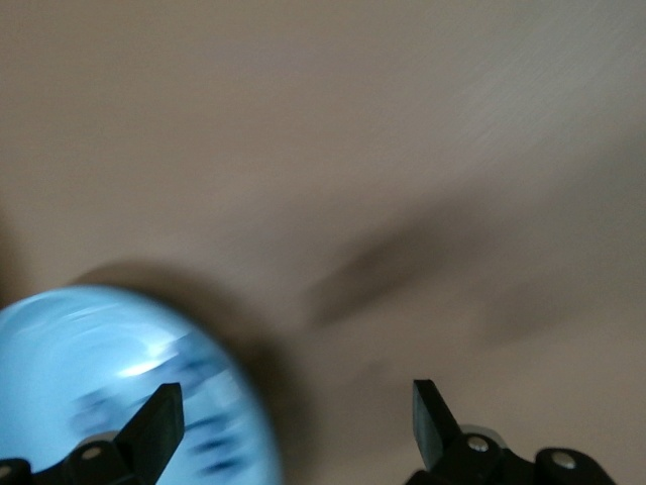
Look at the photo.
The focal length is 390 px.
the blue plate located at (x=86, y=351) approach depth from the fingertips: 70 mm
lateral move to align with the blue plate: left: 133 mm
